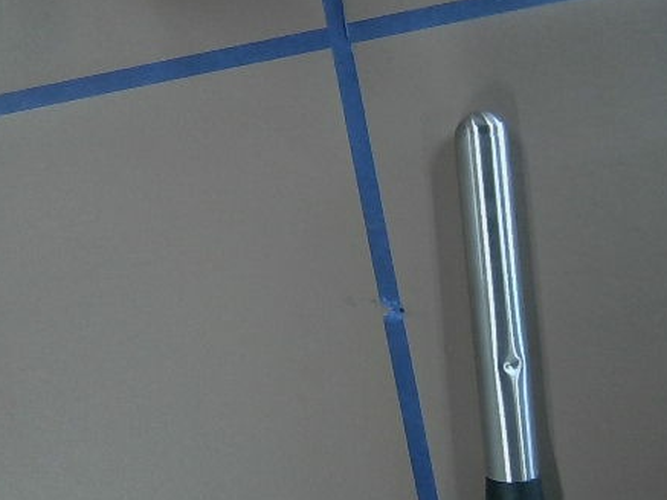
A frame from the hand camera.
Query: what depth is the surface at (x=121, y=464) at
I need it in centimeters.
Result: Close to 34.7 cm.
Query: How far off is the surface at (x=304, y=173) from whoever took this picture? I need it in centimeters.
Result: Approximately 34.9 cm.
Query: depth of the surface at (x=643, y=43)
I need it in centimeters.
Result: Roughly 35.5 cm from the viewpoint.
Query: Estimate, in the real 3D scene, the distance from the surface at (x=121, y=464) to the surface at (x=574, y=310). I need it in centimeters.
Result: Somewhere around 23.8 cm.
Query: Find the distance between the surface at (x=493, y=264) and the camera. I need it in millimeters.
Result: It's roughly 339 mm from the lens.
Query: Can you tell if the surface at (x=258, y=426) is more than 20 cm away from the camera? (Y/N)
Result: Y
